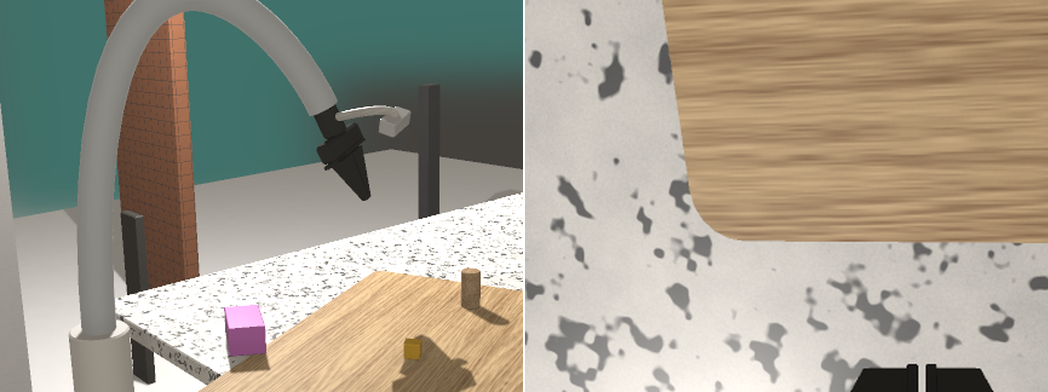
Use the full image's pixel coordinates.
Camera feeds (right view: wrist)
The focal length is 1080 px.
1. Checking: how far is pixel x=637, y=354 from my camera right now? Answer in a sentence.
Pixel x=637, y=354 sits 364 mm from the camera.
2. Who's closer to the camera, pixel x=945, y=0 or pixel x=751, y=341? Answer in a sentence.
Of pixel x=945, y=0 and pixel x=751, y=341, nearest the camera position is pixel x=945, y=0.
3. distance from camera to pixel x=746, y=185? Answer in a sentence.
In this image, the depth of pixel x=746, y=185 is roughly 330 mm.
